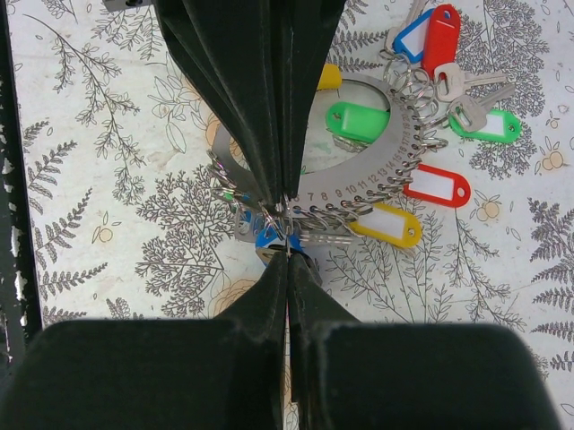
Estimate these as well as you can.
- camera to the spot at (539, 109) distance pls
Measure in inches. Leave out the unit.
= 9.1
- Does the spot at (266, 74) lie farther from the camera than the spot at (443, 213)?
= No.
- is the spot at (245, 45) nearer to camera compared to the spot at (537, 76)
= Yes.
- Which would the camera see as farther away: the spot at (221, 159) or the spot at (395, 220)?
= spot at (395, 220)
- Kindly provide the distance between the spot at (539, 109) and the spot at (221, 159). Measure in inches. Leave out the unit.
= 8.4
